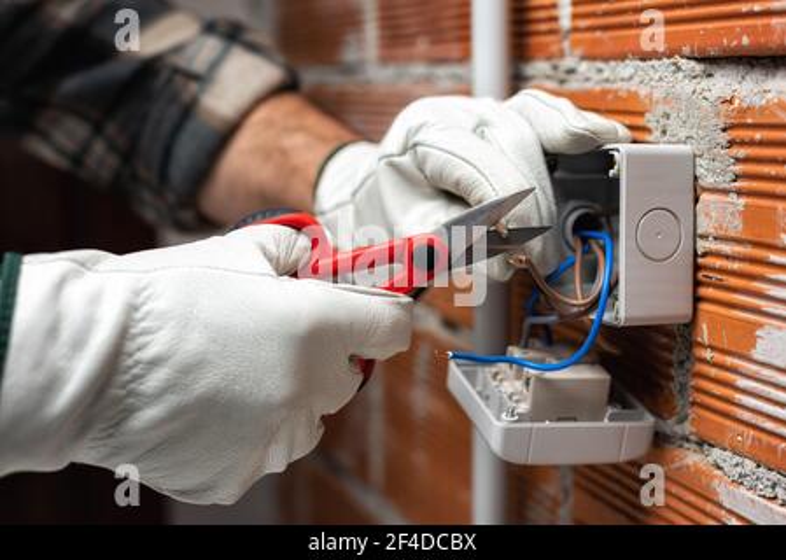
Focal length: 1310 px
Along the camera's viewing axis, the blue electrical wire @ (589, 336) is 52 centimeters out.
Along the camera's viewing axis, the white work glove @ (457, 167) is 52 centimeters out.
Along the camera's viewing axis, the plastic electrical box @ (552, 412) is 52 centimeters out.
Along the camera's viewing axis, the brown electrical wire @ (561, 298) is 52 centimeters out.
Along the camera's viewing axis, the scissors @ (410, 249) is 50 centimeters out.
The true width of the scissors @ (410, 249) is 6 centimeters.
